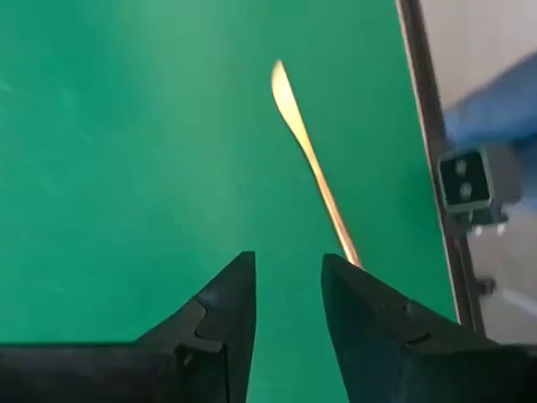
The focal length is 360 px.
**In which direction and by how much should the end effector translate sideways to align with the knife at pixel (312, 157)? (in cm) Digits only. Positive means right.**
3.1

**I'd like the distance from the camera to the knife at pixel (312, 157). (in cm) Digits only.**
27.6

